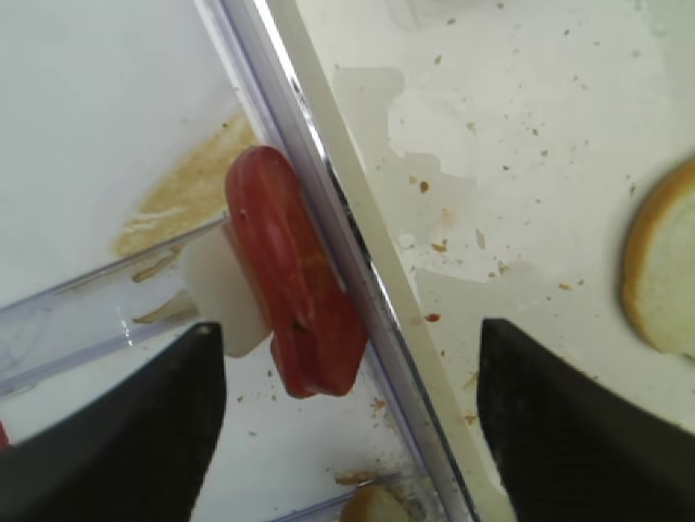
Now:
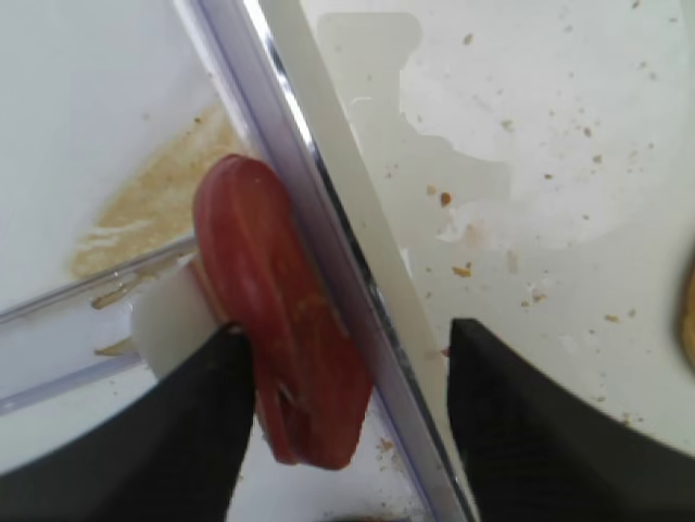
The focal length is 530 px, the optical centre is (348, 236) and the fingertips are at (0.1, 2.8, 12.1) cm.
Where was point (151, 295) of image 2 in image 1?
[197, 248]
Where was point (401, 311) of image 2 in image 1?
[389, 280]
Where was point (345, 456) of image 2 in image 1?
[345, 387]
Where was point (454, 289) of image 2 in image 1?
[433, 263]
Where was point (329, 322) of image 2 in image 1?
[330, 277]
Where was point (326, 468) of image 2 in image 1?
[328, 391]
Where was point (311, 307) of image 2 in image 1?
[316, 263]
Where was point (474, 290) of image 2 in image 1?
[449, 264]
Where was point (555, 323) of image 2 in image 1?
[517, 291]
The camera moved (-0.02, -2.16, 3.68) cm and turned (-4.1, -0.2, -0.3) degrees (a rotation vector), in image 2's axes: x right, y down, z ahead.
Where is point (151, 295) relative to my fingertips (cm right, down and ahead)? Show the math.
In image 1: (197, 248)
Lens distortion: small
Without the rotation = (197, 248) rotated by (4.1, 0.2, 0.3) degrees = (199, 209)
Disparity in y = 209 - 295 = -86 px
Pixels from centre = 209 - 236 = -27 px
Depth = (focal length * move down - pixels from centre * move ahead) / disparity = (530 * (-2.16) - (-27) * 3.68) / (-86) = (-1144.8 - (-99.36)) / (-86) = -1045.44 / (-86) = 12.2 cm
Right of the camera = (x - centre x) * depth / focal length = (151 - 348) * 12.2 / 530 = -4.5 cm
Down from the camera = (y - centre y) * depth / focal length = (295 - 236) * 12.2 / 530 = 1.4 cm
From the fingertips = (right, down, depth) - fingertips = (-4.5, 1.4, 12.2) - (0.1, 2.8, 12.1) = (-4.6, -1.4, 0.1) cm
Is that point where the fingertips would close? maybe
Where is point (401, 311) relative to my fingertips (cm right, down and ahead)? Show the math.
In image 1: (389, 280)
Lens distortion: small
Without the rotation = (389, 280) rotated by (4.1, 0.2, 0.3) degrees = (391, 242)
Disparity in y = 242 - 311 = -69 px
Pixels from centre = 242 - 236 = 6 px
Depth = (focal length * move down - pixels from centre * move ahead) / disparity = (530 * (-2.16) - 6 * 3.68) / (-69) = (-1144.8 - 22.08) / (-69) = -1166.88 / (-69) = 16.9 cm
Right of the camera = (x - centre x) * depth / focal length = (401 - 348) * 16.9 / 530 = 1.7 cm
Down from the camera = (y - centre y) * depth / focal length = (311 - 236) * 16.9 / 530 = 2.4 cm
From the fingertips = (right, down, depth) - fingertips = (1.7, 2.4, 16.9) - (0.1, 2.8, 12.1) = (1.6, -0.4, 4.8) cm
Is that point where the fingertips would close? no
